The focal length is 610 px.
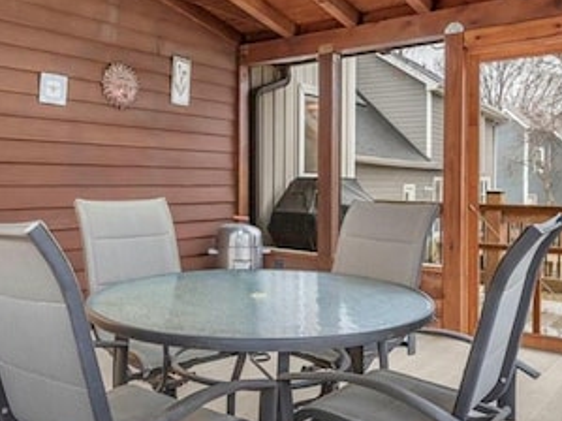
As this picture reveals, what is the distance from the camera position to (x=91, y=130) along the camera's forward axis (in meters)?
4.42

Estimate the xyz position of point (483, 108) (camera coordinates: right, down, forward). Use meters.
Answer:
(1.48, -0.75, 4.52)

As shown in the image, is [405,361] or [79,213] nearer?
[79,213]

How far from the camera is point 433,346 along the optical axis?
4.37m

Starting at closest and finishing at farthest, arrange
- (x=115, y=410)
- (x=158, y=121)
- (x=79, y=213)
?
1. (x=115, y=410)
2. (x=79, y=213)
3. (x=158, y=121)

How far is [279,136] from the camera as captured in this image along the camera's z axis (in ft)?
19.1

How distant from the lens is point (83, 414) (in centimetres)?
140

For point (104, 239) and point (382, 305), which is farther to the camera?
point (104, 239)

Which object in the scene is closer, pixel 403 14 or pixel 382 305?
pixel 382 305

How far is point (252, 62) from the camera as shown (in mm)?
5581

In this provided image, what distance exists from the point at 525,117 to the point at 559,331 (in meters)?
1.50

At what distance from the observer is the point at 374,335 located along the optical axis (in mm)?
1760

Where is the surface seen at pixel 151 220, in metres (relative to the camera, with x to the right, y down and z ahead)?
(-0.64, 0.05, 2.98)

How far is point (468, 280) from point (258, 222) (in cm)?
207

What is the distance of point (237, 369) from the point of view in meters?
2.89

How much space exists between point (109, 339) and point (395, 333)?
1.29 metres

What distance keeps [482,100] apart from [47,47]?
3.12 metres

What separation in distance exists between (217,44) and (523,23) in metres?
2.56

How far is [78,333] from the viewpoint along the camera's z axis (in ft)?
4.37

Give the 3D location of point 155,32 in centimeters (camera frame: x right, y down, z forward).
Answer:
(-102, -144, 486)

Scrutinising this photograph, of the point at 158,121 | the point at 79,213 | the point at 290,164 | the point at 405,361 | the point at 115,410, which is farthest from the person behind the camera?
the point at 290,164

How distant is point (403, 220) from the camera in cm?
287

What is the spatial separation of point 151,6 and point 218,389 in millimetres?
4001
